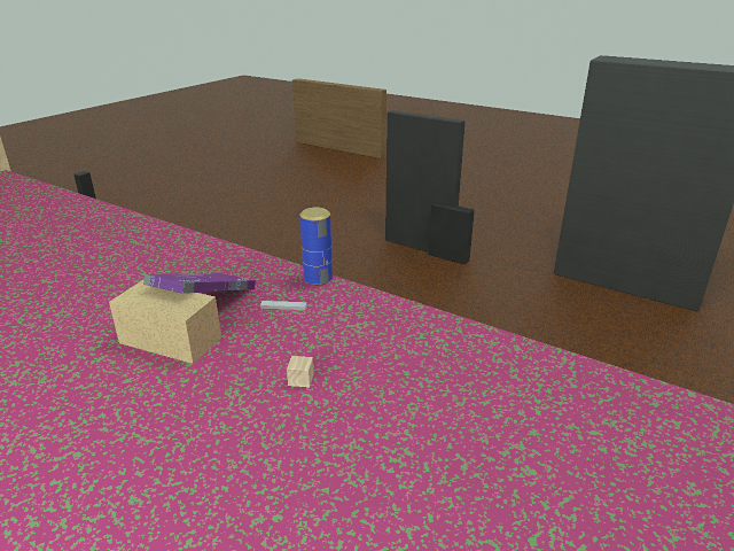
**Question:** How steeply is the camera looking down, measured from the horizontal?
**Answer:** 29°

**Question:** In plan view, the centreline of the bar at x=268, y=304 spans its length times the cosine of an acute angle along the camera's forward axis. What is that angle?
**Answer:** 86°

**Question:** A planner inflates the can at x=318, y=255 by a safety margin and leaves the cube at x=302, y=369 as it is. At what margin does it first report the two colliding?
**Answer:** 0.25 m

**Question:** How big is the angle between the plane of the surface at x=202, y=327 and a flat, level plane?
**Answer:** 90°

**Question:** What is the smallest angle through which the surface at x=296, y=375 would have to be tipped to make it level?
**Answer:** 89°

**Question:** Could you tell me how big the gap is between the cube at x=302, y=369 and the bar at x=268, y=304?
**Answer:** 0.17 m

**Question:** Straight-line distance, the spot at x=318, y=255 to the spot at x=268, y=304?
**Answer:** 0.12 m

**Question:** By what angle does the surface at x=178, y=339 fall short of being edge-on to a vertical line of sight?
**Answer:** 0°

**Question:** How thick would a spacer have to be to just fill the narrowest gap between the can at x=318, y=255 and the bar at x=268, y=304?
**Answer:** 0.07 m

